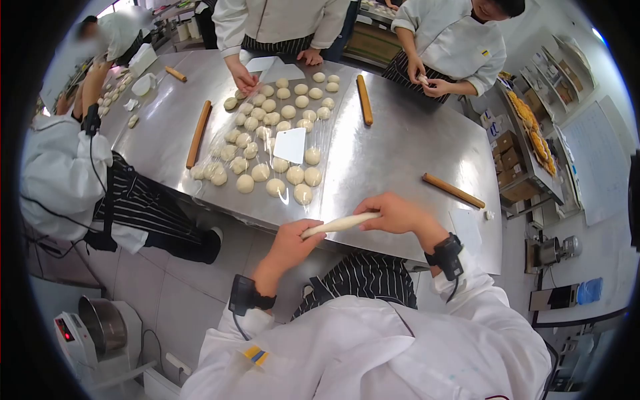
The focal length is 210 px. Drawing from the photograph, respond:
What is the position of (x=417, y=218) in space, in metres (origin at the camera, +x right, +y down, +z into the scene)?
(0.148, 0.032, 0.340)

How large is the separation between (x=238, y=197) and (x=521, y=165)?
211.1 centimetres

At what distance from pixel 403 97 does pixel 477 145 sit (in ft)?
1.524

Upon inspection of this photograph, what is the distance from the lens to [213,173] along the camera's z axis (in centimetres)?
51.0

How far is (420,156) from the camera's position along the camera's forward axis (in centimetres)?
70.6

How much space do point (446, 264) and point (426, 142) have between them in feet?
1.973

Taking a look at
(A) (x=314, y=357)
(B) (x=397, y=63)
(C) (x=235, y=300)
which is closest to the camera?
(A) (x=314, y=357)

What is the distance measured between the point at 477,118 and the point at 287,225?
2.642 meters

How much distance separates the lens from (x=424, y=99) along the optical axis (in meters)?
0.841

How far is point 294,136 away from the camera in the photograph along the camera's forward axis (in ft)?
1.946

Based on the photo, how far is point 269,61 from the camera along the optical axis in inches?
28.60

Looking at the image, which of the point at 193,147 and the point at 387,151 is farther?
the point at 387,151

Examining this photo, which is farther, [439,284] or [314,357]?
[439,284]

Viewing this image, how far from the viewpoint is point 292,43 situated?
0.745 meters

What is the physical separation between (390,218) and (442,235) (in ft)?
0.344

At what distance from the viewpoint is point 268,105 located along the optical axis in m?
0.638

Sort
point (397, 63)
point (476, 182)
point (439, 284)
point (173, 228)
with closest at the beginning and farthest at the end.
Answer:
point (439, 284) < point (173, 228) < point (476, 182) < point (397, 63)

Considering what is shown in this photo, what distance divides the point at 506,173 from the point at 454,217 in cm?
145.8

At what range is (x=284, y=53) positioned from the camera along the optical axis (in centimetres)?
78.9

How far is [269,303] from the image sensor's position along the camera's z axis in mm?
338

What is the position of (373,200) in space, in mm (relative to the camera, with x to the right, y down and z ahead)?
(75, 1, 373)

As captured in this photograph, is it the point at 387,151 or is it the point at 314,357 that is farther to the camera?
the point at 387,151

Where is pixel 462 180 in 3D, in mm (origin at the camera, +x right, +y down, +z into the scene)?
(531, -80, 720)
